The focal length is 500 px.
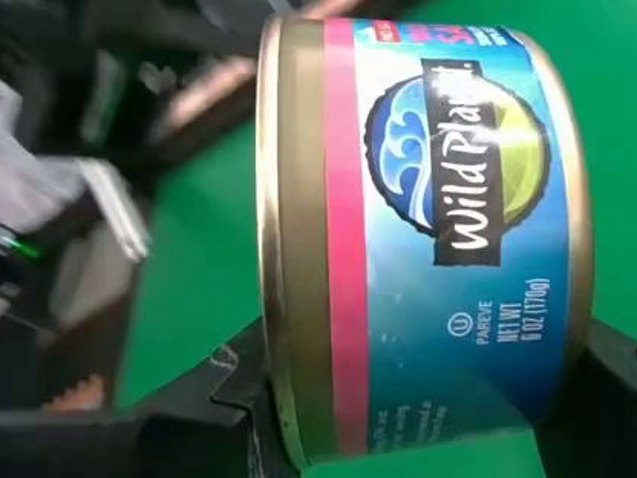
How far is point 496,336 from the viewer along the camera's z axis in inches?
2.58

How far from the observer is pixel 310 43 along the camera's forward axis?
0.072m

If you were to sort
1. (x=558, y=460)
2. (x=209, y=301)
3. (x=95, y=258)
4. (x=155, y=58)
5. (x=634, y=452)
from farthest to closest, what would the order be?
(x=95, y=258)
(x=209, y=301)
(x=155, y=58)
(x=558, y=460)
(x=634, y=452)

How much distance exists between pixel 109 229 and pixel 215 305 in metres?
0.261

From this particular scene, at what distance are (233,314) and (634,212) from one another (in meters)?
0.260

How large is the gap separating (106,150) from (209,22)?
0.101m

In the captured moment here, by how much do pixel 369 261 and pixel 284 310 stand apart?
0.012 m

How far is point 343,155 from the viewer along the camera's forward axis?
0.212 feet

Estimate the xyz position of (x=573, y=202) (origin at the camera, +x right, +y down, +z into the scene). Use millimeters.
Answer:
(35, -5, 65)

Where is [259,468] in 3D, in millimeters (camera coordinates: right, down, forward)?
(-7, 28, 63)

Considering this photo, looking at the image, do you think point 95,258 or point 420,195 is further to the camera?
point 95,258

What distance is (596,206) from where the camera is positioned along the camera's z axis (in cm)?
24.0

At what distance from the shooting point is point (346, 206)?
2.50 inches

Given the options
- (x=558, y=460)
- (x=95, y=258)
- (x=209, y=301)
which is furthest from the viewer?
(x=95, y=258)

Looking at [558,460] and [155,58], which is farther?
[155,58]

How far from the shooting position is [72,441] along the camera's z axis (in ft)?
0.121

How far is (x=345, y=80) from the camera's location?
0.226ft

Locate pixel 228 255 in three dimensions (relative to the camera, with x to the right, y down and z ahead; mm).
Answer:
(-70, 13, 411)

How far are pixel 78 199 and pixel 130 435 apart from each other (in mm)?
652

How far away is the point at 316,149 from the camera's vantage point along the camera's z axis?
0.065 meters

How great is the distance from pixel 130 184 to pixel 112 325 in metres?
0.172

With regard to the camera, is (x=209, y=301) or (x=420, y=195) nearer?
(x=420, y=195)

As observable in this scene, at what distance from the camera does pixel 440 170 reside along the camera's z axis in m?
0.065
